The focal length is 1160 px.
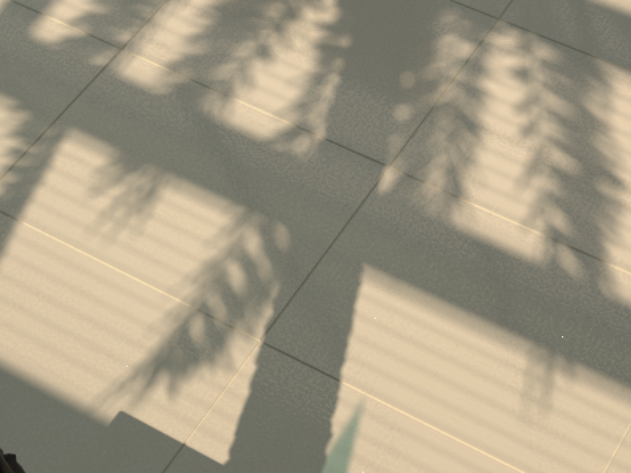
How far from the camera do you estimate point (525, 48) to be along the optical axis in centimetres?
440

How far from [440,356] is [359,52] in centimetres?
134

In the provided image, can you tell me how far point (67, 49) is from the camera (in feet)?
14.8

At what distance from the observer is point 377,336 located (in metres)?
3.66

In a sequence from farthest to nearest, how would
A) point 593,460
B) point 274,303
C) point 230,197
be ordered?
point 230,197 > point 274,303 > point 593,460

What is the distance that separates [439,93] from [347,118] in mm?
347

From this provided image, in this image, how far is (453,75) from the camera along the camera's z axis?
434 centimetres

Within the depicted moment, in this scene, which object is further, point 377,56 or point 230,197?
point 377,56

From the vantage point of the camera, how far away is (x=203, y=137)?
4207mm

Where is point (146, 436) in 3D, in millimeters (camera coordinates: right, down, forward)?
(-511, 601, 3478)

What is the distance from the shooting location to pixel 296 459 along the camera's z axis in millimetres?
3407

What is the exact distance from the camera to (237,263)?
3.86 metres

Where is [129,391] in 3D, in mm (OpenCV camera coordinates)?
(-575, 477, 3579)

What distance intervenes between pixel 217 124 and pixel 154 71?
0.35 metres

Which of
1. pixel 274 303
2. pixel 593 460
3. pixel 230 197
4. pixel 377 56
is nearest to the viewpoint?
pixel 593 460

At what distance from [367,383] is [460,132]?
3.52 ft

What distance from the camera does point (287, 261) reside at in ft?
12.7

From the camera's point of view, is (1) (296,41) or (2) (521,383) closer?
(2) (521,383)

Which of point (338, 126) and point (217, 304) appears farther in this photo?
point (338, 126)

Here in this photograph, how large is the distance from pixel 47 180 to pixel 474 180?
147 cm

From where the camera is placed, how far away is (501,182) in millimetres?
4020

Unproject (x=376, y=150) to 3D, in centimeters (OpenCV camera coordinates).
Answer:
(21, -29, 413)

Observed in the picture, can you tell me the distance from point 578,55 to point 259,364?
172 centimetres
